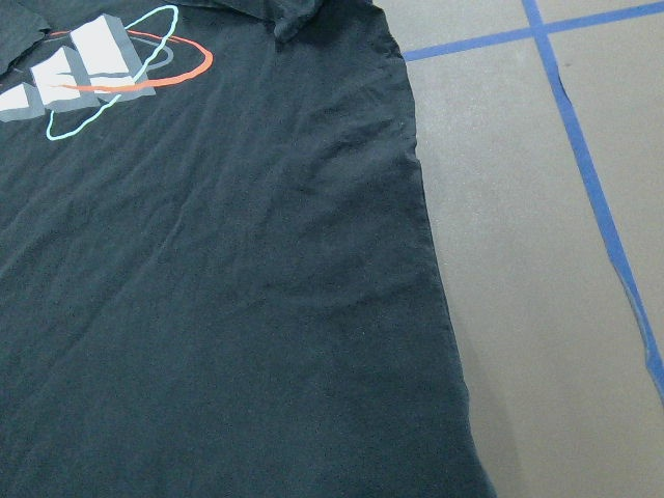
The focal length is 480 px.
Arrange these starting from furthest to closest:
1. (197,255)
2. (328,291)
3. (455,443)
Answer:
(197,255), (328,291), (455,443)

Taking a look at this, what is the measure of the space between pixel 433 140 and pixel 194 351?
22.3 centimetres

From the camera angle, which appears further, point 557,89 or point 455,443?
point 557,89

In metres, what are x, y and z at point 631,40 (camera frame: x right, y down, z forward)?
(0.221, -0.153, 0.353)

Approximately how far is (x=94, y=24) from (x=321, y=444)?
0.434 meters

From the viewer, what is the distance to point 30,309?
0.348m

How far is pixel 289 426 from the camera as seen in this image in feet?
0.941

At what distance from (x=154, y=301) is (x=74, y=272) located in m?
0.072

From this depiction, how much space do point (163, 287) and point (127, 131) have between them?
148mm

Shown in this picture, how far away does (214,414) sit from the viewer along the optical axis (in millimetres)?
298

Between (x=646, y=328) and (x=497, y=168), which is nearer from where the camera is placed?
(x=646, y=328)

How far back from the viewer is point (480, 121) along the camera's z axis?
0.349 metres

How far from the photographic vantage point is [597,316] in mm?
285

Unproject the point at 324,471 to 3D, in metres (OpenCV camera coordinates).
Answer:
(-0.005, 0.128, 0.273)

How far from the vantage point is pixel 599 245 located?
0.301 meters

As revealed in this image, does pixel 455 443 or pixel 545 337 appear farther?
pixel 545 337

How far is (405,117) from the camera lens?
0.358 m

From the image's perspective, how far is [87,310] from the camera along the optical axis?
0.341 meters

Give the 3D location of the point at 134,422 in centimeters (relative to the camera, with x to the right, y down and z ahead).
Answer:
(-12.7, 11.2, 30.5)

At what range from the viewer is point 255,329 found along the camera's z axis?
315 mm

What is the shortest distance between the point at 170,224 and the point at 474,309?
8.84 inches

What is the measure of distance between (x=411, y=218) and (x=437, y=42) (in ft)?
0.522

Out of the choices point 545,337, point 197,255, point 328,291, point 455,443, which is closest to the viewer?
point 455,443
